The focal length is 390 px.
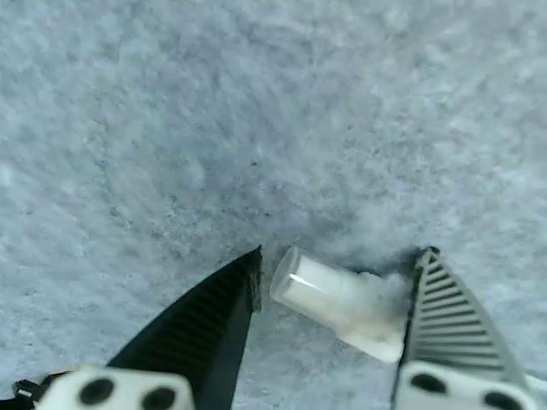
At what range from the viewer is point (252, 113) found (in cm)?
9.2

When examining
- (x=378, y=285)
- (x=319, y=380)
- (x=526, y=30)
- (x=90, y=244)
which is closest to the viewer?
(x=526, y=30)

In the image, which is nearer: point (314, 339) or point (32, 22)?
point (32, 22)

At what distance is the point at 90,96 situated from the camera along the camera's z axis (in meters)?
0.097

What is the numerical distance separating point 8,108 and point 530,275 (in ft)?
0.488

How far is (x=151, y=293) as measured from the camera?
0.150 m

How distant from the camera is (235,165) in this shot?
0.102 meters

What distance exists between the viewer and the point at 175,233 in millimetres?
124

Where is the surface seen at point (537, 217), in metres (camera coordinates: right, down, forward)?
(0.064, 0.003, 0.096)

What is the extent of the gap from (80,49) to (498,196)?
0.341 feet

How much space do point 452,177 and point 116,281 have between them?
0.122 m

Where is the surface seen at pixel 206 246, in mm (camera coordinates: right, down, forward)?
(-22, 13, 126)

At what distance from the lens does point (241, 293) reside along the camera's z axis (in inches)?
4.35

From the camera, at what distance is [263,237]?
0.386ft

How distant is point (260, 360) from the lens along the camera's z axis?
16.8 cm

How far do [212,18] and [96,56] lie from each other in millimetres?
30

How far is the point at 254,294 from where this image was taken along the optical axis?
0.403ft

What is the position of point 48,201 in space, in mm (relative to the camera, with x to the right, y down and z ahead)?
(-72, -1, 126)

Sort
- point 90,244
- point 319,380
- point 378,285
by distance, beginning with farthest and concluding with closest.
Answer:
point 319,380
point 90,244
point 378,285

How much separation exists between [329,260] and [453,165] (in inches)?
1.78

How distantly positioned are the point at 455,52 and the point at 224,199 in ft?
0.218

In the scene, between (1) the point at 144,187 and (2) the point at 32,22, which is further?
(1) the point at 144,187

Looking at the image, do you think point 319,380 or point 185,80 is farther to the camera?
point 319,380
